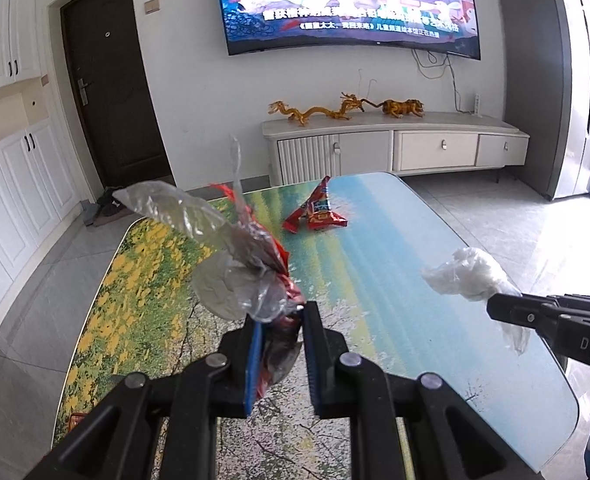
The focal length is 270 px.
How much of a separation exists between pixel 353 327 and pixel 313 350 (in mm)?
199

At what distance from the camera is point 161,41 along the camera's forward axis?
1.002m

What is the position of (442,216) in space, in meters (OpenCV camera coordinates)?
(0.742, -0.116, 1.199)

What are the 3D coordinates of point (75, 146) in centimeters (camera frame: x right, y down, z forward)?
(-182.0, -78.3, 156.5)

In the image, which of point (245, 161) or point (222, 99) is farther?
point (245, 161)

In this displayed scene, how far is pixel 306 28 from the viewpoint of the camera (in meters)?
1.022

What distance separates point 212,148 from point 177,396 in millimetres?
1526

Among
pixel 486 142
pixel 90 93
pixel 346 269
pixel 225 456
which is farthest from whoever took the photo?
pixel 90 93

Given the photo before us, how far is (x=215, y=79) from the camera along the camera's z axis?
46.27 inches

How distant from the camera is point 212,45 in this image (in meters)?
1.062

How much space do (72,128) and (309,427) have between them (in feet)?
8.268

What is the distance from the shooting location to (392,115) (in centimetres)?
126.8

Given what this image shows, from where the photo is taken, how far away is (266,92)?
1.251 meters

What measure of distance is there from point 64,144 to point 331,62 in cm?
213.2

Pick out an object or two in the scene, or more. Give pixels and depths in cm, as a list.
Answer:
- plastic bag (468,276): 14.4 cm
- flower-print table (396,276): 31.7 cm
- crumpled silver-and-red foil wrapper (235,259): 10.8 cm
- TV stand (396,145): 123.9 cm
- red snack packet (318,211): 39.4 cm
- dark door (113,89): 153.5 cm

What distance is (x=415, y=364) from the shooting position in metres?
0.221

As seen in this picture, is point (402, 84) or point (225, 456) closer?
point (225, 456)

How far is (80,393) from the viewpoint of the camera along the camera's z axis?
0.203 metres
